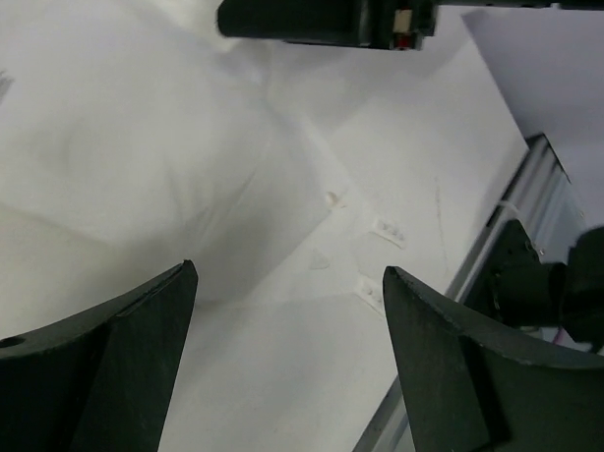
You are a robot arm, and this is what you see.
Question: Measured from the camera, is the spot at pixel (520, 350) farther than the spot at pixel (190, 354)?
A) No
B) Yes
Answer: A

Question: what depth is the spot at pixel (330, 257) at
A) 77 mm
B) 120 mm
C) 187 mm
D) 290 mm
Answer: D

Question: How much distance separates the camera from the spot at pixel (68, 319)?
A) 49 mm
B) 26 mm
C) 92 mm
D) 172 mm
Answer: C

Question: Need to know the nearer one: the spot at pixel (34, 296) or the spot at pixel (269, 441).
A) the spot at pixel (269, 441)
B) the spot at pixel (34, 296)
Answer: B

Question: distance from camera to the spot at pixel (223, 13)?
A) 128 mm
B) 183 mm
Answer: B

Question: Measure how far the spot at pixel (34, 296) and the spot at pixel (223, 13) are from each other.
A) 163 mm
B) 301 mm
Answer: A

